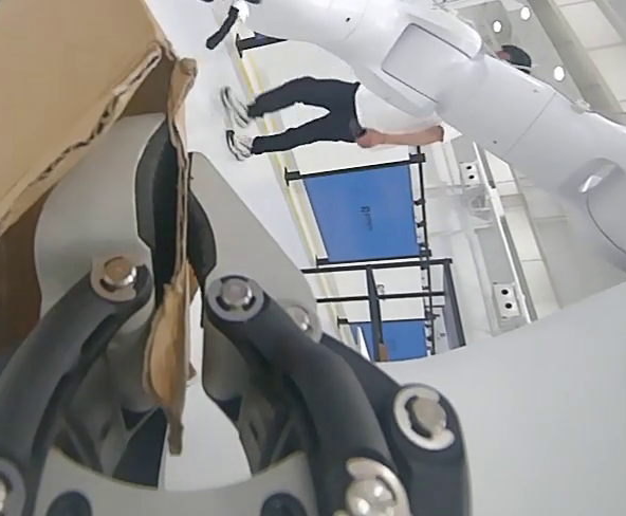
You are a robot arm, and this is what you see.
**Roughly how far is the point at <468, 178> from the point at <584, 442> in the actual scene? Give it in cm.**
538.1 cm

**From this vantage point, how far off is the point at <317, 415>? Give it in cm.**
7.5 cm

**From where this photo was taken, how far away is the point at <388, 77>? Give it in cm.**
54.6 cm

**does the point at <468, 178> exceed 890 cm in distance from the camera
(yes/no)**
no

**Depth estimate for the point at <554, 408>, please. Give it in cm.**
45.2 cm

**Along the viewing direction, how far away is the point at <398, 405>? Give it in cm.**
8.2 cm

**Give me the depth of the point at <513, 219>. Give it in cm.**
565.2 cm

